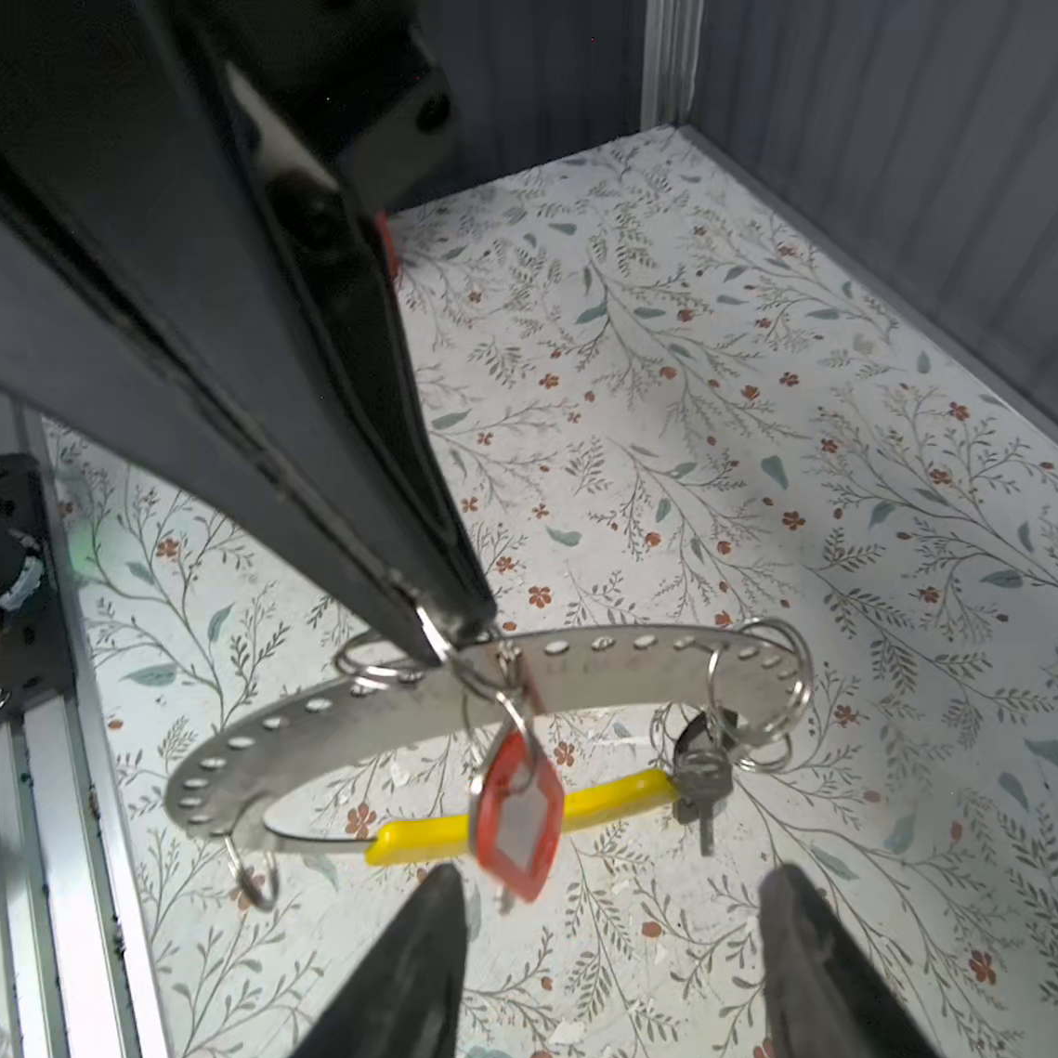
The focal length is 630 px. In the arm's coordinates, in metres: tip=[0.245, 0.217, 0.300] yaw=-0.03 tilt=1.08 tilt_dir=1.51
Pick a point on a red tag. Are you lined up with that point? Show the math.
Red tag: at (519, 820)
Going straight down, the gripper lands at: (585, 980)
Error right in the picture ≈ -0.015 m
Error up in the picture ≈ 0.013 m
Picture right, in the arm's axes = (cos(yaw), sin(yaw)) = (cos(-0.03), sin(-0.03)) = (1.000, -0.030)
Picture up, in the arm's axes = (-sin(yaw), cos(yaw)) = (0.030, 1.000)
Move = error right × picture right + error up × picture up = -0.015 × (1.000, -0.030) + 0.013 × (0.030, 1.000) = (-0.015, 0.013) m
Target = tip + move = (0.245, 0.217) + (-0.015, 0.013) = (0.230, 0.230) m
Distance to move = √((-0.015)² + 0.013²) = 0.01985 m
Lined up (within 0.02 m)? 0.01985 < 0.02, so yes
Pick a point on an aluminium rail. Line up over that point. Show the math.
Aluminium rail: at (39, 790)
Going straight down, the gripper lands at: (585, 980)
Error right in the picture ≈ -0.326 m
Error up in the picture ≈ 0.090 m
Picture right, in the arm's axes = (cos(yaw), sin(yaw)) = (cos(-0.03), sin(-0.03)) = (1.000, -0.030)
Picture up, in the arm's axes = (-sin(yaw), cos(yaw)) = (0.030, 1.000)
Move = error right × picture right + error up × picture up = -0.326 × (1.000, -0.030) + 0.090 × (0.030, 1.000) = (-0.323, 0.100) m
Target = tip + move = (0.245, 0.217) + (-0.323, 0.100) = (-0.078, 0.317) m
Distance to move = √((-0.323)² + 0.100²) = 0.338 m
Lined up already (within 0.02 m)? 0.338 ≥ 0.02, so no
